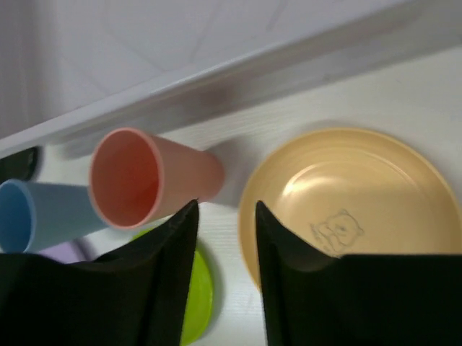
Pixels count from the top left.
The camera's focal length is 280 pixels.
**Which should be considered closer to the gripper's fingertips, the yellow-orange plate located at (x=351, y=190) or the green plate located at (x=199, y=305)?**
The yellow-orange plate.

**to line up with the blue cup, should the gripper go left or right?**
Left.

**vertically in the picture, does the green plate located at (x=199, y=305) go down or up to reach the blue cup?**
Up.

